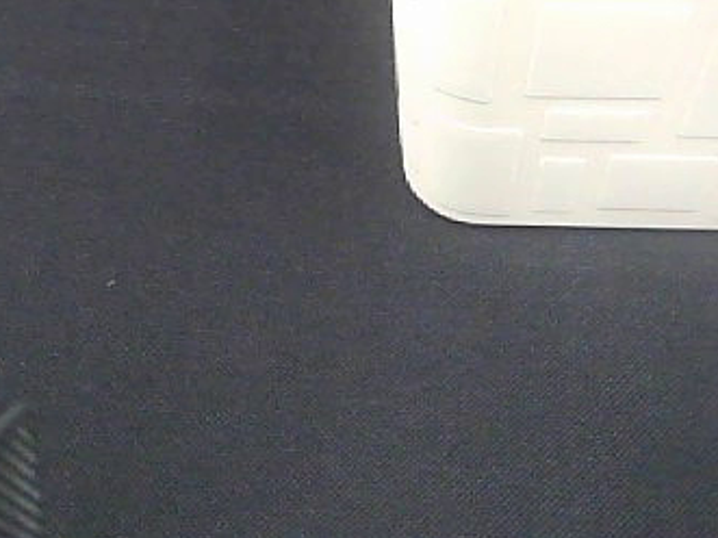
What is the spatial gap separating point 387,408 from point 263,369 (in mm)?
44

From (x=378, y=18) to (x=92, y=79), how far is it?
12.4 centimetres

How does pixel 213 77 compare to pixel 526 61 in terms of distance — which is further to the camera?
pixel 213 77

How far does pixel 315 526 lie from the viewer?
34.0cm

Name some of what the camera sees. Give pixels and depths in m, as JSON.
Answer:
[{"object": "white bin", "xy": [688, 83], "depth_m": 0.318}]

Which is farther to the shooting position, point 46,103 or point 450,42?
point 46,103

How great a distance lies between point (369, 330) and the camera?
37.9 centimetres

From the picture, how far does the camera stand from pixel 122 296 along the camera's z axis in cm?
38.6

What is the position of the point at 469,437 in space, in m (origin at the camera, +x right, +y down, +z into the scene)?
(0.036, 0.055, 0.356)

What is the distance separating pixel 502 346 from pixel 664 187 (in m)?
0.08

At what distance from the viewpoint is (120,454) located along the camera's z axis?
1.162 feet

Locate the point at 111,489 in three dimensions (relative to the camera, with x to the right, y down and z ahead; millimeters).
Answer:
(-77, 68, 348)

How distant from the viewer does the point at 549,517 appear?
1.118ft

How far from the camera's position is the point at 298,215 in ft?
1.34

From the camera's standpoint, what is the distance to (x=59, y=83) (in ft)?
1.46

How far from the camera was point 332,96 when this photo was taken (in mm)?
443

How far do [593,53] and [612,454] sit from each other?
131 millimetres
